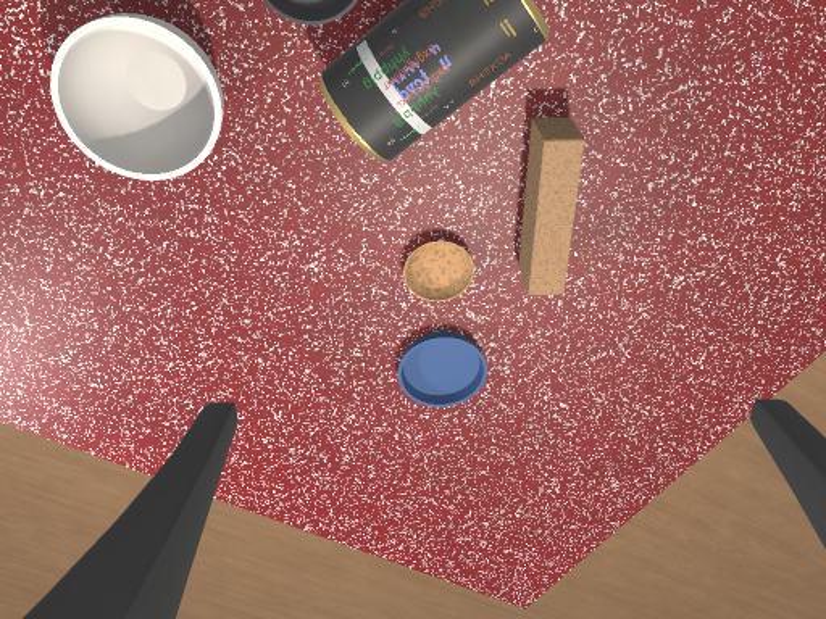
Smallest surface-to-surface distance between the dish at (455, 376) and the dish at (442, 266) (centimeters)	3.3
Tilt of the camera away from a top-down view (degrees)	34
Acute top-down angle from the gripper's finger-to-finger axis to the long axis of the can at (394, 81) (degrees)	37
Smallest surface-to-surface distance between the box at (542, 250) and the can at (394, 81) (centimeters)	4.8
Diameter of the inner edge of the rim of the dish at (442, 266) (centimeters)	4.9
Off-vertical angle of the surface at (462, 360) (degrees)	90
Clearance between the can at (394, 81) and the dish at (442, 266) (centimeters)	8.1
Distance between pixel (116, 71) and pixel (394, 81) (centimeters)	17.9
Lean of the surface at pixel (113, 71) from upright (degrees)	54
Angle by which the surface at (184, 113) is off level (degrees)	37
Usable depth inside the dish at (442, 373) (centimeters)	0.9
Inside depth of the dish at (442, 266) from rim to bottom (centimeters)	0.8
